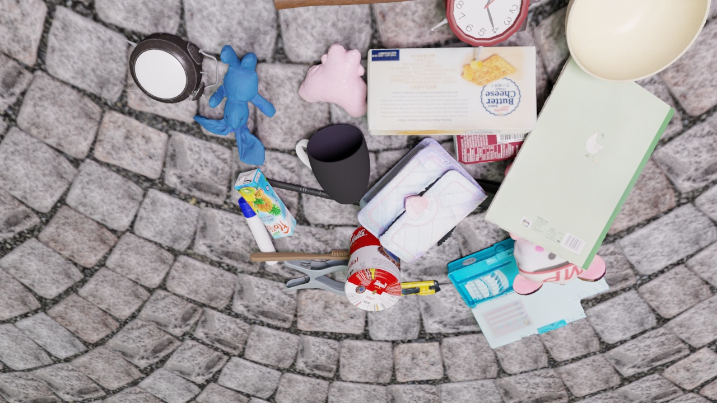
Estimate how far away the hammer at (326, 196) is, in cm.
81.7
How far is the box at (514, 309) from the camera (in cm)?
87.0
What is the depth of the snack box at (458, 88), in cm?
65.6
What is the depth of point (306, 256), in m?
0.862
